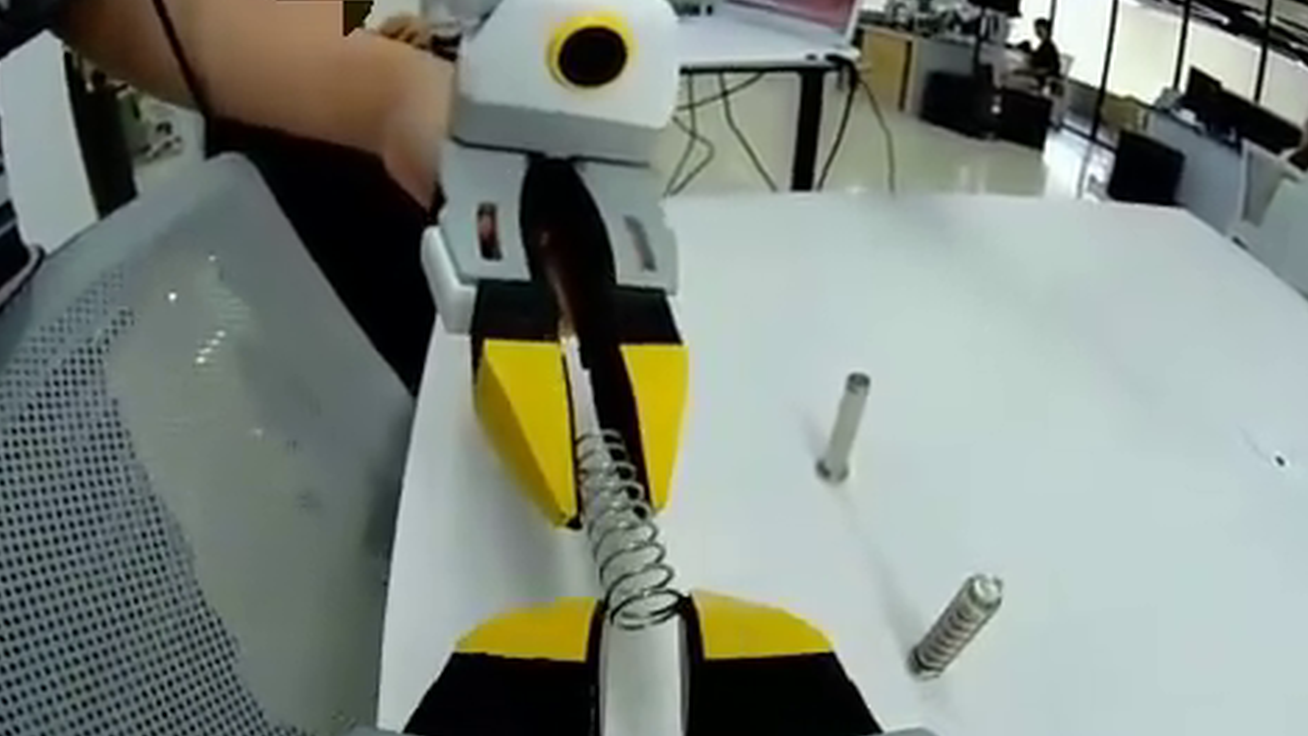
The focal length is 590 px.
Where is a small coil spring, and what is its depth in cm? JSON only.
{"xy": [620, 525], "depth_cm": 13.4}
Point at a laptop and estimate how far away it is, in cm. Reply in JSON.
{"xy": [787, 9], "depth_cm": 63.6}
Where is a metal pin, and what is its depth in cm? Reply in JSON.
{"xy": [832, 464], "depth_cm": 26.4}
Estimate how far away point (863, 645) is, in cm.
19.6
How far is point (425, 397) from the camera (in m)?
0.330
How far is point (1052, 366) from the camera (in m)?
0.343
